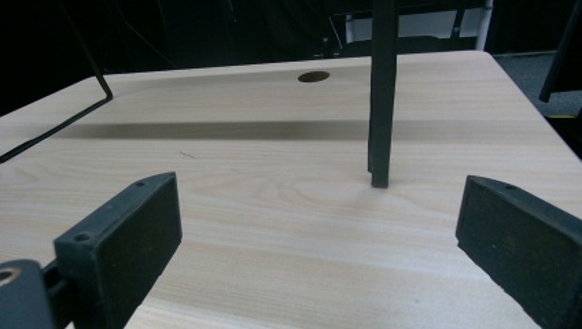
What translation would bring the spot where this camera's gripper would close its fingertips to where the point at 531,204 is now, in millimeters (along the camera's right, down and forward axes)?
(52, 4, -37)

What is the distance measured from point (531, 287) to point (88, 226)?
0.105m

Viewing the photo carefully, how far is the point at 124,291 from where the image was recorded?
0.222ft

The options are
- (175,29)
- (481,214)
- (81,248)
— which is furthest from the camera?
(175,29)

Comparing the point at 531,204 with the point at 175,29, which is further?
the point at 175,29

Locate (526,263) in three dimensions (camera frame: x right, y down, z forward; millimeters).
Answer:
(59, 25, 74)

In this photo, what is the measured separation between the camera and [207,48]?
2.196m

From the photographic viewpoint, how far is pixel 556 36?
2.151 meters

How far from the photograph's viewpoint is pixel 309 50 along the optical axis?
2669mm

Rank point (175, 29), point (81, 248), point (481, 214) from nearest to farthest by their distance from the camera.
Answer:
point (81, 248), point (481, 214), point (175, 29)

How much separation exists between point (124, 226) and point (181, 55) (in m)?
2.447

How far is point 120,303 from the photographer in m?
0.066

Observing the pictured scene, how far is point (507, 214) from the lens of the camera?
0.078 m

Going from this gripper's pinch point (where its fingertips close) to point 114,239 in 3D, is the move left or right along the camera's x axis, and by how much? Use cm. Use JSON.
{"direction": "left", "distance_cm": 4.7}

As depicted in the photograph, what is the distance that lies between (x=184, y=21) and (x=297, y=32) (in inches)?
38.15

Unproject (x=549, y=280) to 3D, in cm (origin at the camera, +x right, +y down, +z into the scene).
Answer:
(6.0, 2.7, 6.8)

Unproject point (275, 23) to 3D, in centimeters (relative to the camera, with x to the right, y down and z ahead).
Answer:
(-13.1, -120.7, 255.5)

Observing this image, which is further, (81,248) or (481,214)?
(481,214)

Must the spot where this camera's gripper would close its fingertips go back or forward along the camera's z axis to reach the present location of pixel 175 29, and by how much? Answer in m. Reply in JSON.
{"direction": "forward", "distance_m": 2.018}

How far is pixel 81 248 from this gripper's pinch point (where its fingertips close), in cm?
7.4

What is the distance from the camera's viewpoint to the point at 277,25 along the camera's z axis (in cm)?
256.5

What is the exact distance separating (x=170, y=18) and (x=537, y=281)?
8.050 feet

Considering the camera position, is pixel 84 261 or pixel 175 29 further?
pixel 175 29

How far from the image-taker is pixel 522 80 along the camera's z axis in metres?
1.933

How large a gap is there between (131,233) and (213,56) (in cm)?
236.5

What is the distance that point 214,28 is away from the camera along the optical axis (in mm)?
2119
